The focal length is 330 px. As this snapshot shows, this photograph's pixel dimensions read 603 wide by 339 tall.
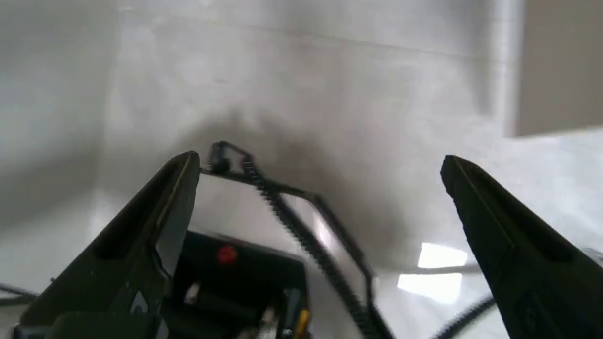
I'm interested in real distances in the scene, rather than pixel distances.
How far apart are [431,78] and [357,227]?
330 millimetres

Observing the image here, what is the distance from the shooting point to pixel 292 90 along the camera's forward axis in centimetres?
69.1

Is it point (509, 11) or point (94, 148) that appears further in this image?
point (94, 148)

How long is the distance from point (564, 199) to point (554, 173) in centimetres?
4.9

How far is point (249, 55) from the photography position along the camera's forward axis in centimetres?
71.2

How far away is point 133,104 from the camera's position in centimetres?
81.1

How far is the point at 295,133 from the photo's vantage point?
0.698m

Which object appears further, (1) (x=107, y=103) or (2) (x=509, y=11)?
(1) (x=107, y=103)

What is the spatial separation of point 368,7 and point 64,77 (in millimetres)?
666

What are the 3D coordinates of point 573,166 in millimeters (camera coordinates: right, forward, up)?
(476, 569, 5)

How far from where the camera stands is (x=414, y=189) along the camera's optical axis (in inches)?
25.68

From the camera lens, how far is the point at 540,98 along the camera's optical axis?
0.379 meters

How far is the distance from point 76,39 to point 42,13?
8.0 centimetres

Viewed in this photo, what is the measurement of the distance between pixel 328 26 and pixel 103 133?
2.070ft

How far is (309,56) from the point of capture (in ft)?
2.223

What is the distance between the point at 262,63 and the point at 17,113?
502mm

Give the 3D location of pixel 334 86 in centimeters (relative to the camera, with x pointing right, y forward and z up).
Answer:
(6.8, 66.7, 16.8)

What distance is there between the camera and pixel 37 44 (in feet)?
2.099

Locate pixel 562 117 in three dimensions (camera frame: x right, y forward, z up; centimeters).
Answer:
(27.6, 34.3, 5.5)

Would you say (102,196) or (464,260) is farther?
(102,196)

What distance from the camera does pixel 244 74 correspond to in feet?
2.355
